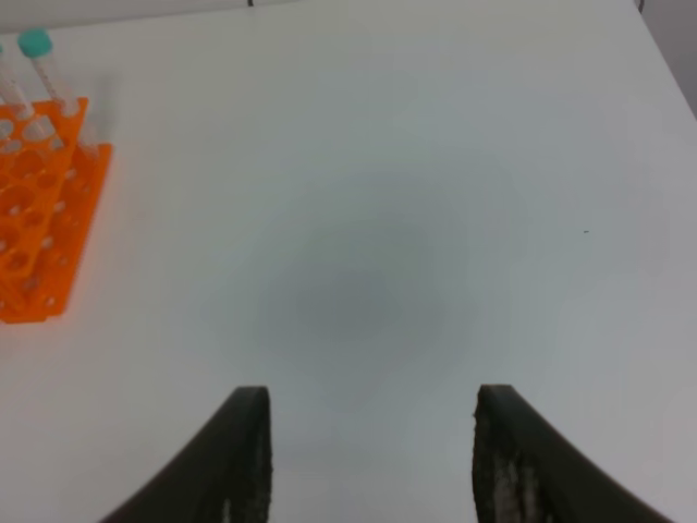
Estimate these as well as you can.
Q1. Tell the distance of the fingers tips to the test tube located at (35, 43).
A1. Close to 43.2 cm.

